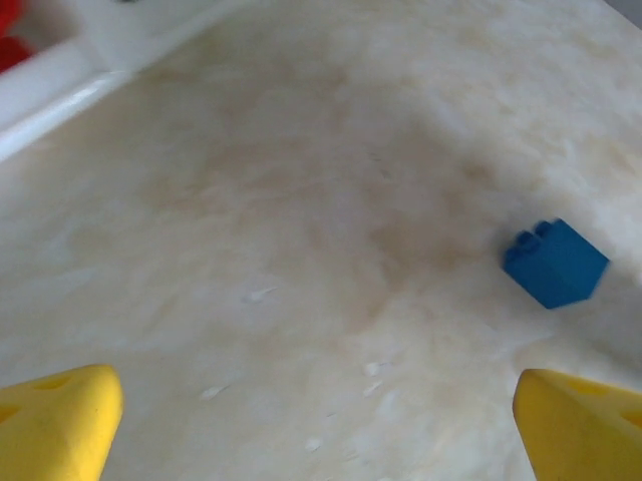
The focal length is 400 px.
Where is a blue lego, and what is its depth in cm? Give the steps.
Location: (555, 263)
Endpoints: (530, 293), (579, 235)
Size in pixels = sqrt((579 - 530)**2 + (293 - 235)**2) = 76 px
Actual size ~ 4.3 cm
Depth = focal length * actual size / size in pixels = 400 * 4.3 / 76 = 22.6 cm
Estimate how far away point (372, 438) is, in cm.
19.6
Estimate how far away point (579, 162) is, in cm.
29.3
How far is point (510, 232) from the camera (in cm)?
25.7
